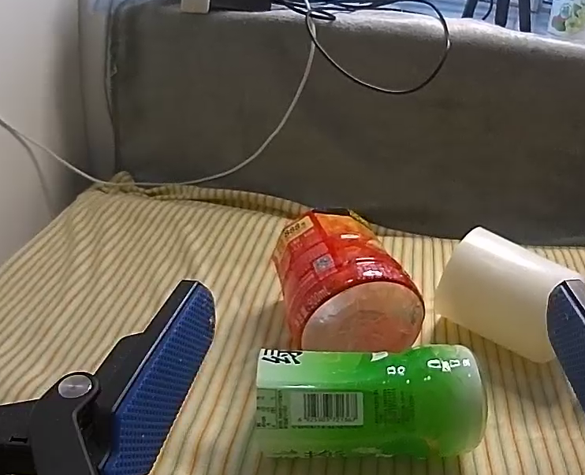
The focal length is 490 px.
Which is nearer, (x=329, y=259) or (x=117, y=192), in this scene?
(x=329, y=259)

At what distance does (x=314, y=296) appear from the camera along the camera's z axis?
275 mm

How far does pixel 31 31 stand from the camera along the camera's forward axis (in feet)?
1.346

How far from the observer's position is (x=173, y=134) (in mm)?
514

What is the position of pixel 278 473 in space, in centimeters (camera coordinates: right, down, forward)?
(-1.2, 13.0, 24.5)

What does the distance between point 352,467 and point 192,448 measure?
0.088 meters

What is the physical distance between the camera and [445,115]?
1.455ft

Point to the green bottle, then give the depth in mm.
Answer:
(370,401), 228 mm

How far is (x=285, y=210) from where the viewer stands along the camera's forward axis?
49.6 cm

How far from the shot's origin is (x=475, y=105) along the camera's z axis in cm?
43.4

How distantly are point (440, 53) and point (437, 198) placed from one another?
5.86 inches

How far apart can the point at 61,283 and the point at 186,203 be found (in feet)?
0.543

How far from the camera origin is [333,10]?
1.485 feet

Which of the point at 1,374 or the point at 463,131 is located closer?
the point at 1,374

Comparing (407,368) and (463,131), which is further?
(463,131)

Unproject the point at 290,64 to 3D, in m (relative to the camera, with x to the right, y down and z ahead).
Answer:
(-0.005, -0.166, 0.449)

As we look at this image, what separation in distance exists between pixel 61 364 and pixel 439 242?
343 mm

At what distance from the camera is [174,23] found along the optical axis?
45.8 centimetres
